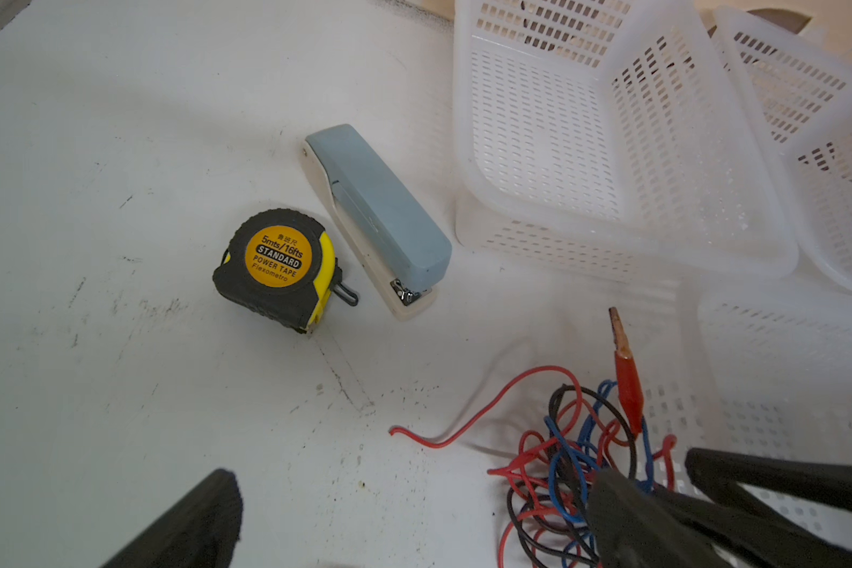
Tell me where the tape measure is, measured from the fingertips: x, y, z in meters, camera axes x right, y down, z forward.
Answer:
(-0.089, -0.063, 0.137)
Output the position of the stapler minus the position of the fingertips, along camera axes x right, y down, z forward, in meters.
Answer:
(-0.022, -0.094, 0.141)
